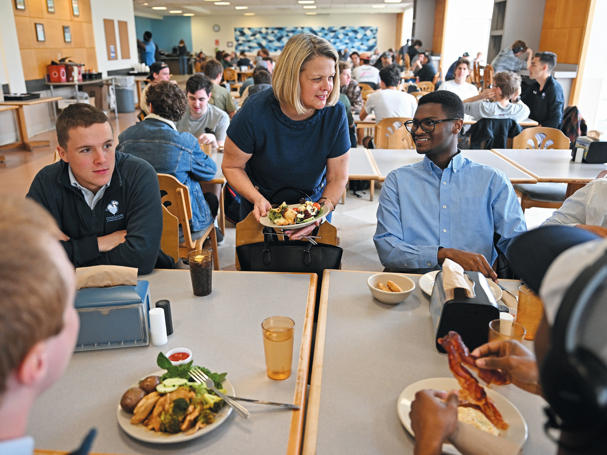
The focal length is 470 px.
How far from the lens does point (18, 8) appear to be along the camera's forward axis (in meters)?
7.47

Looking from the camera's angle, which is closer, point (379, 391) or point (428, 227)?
point (379, 391)

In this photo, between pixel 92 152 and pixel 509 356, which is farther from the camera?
pixel 92 152

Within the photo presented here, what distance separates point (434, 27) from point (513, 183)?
12623 millimetres

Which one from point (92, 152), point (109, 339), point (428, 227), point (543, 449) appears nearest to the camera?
point (543, 449)

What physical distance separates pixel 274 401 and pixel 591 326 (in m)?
0.68

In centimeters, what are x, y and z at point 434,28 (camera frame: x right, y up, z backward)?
(385, 584, -1405)

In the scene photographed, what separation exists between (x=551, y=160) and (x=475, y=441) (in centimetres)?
308

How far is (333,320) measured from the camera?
1.30 metres

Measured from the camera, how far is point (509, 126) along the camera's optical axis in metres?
4.51

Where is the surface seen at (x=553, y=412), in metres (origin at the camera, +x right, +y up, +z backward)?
(0.27, -0.20, -0.53)

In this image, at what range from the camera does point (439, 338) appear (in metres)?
1.14

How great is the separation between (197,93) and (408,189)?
8.20 feet

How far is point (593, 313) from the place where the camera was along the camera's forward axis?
0.45m

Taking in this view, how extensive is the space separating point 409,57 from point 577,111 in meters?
8.84

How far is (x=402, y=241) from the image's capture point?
185 centimetres

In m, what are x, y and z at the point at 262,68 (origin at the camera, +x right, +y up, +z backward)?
(-0.57, 2.17, -6.42)

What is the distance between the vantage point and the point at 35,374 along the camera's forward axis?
48 centimetres

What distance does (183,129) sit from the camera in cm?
403

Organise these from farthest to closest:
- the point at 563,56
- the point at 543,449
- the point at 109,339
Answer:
the point at 563,56, the point at 109,339, the point at 543,449

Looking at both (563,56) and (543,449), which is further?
(563,56)

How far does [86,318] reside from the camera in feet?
3.68

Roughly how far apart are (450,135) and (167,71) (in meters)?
4.62
